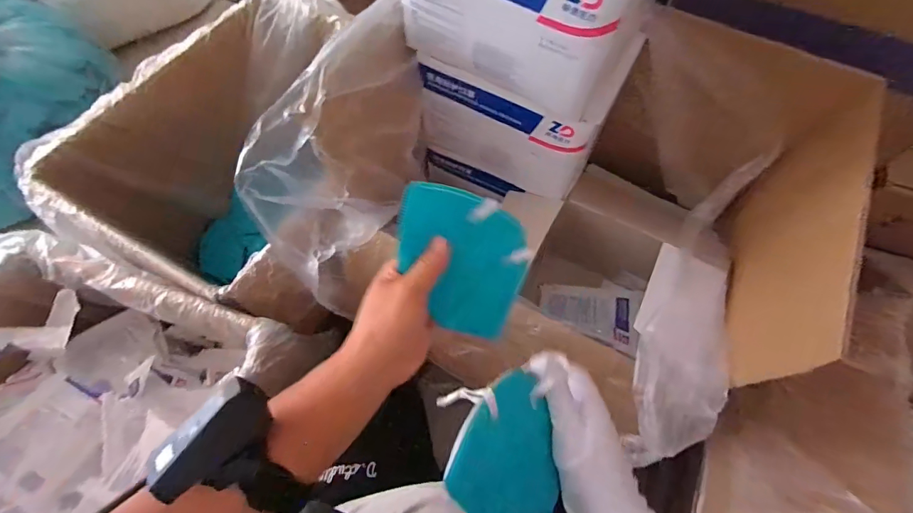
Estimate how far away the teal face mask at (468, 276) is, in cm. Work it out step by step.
Endpoints: (460, 189), (461, 333)
Real span ≈ 11.7 cm
Span in the image = √((461 - 460)² + (333 - 189)²) = 144 px
Focal length ≈ 420 px
Distance = focal length × real span / span in the image = 420 × 11.7 / 144 = 34.1 cm
